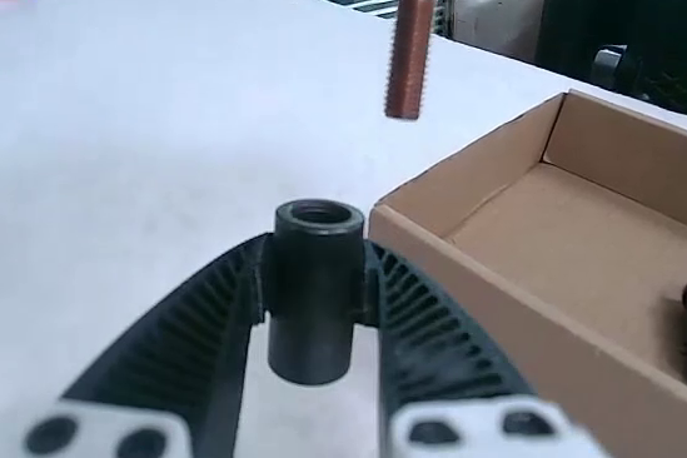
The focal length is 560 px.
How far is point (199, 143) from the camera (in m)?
0.303
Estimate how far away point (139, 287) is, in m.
0.210
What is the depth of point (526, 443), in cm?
7.2
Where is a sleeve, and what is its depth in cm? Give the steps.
Location: (318, 294)
Endpoints: (314, 199), (314, 384)
Size in the image = 384 - 199 = 185 px
Actual size ≈ 4.0 cm
Depth = focal length * actual size / size in the image = 560 * 4.0 / 185 = 12.1 cm
